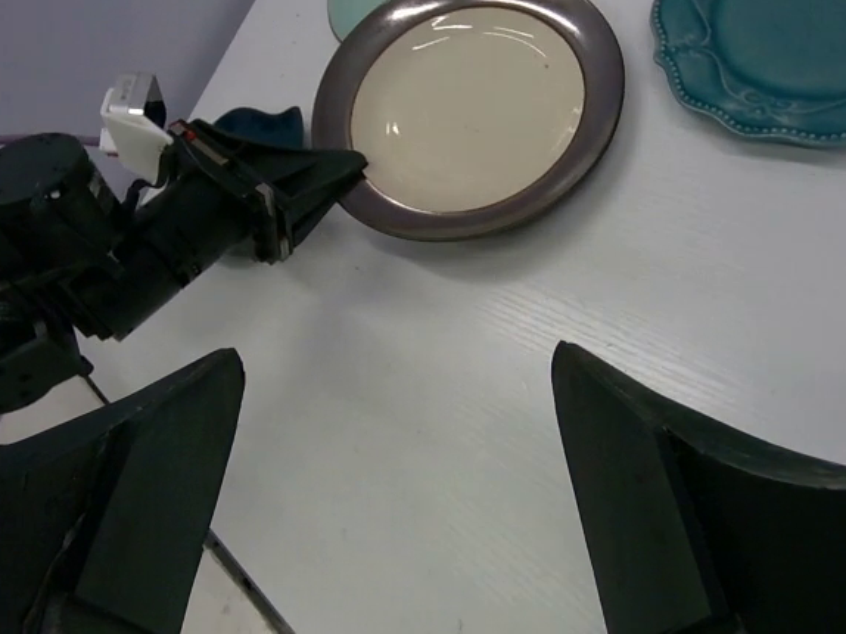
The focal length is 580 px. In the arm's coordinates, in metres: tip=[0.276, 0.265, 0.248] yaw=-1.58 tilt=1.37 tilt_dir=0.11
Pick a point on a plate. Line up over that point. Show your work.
Plate: at (475, 89)
Where the gripper would land: (618, 470)
Gap right in the picture ≈ -0.053 m
Gap up in the picture ≈ 0.277 m
Picture right, in the arm's axes = (cos(yaw), sin(yaw)) = (cos(-1.58), sin(-1.58)) = (-0.009, -1.000)
Picture up, in the arm's axes = (-sin(yaw), cos(yaw)) = (1.000, -0.009)
Move = gap right × picture right + gap up × picture up = -0.053 × (-0.009, -1.000) + 0.277 × (1.000, -0.009) = (0.277, 0.051) m
Goal = tip + move = (0.276, 0.265) + (0.277, 0.051) = (0.553, 0.316) m
Length of the move = √(0.277² + 0.051²) = 0.282 m
Lined up before moving (within 0.02 m)? 0.282 ≥ 0.02, so no
